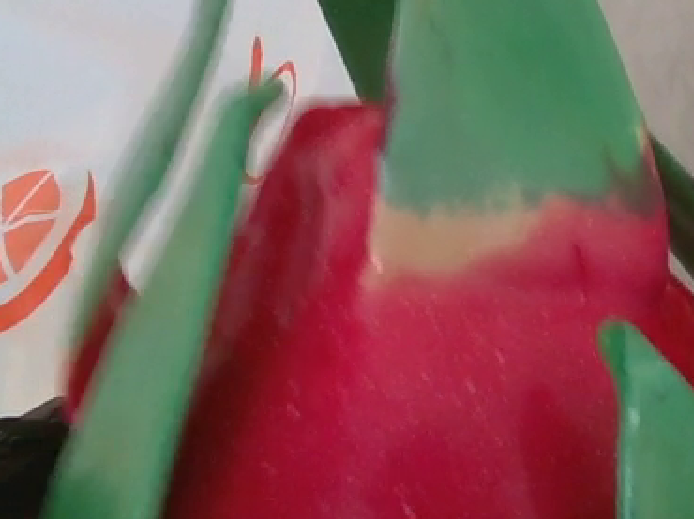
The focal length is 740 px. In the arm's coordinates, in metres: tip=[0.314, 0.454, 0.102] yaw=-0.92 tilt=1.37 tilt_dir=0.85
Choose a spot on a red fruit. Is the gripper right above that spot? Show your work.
Red fruit: pixel (396, 454)
Where the gripper would land: (437, 437)
Error right in the picture ≈ 0.011 m (measured in the arm's xy plane; from this camera angle, the point appears left of the landing spot)
Error up in the picture ≈ -0.012 m
Picture right, in the arm's axes = (cos(yaw), sin(yaw)) = (cos(-0.92), sin(-0.92)) = (0.606, -0.796)
Picture up, in the arm's axes = (-sin(yaw), cos(yaw)) = (0.796, 0.606)
Move = error right × picture right + error up × picture up = 0.011 × (0.606, -0.796) + (-0.012) × (0.796, 0.606) = (-0.003, -0.016) m
Goal = tip + move = (0.314, 0.454) + (-0.003, -0.016) = (0.311, 0.438) m
Distance to move = √((-0.003)² + (-0.016)²) = 0.016 m
Lined up (within 0.02 m)? 0.016 < 0.02, so yes
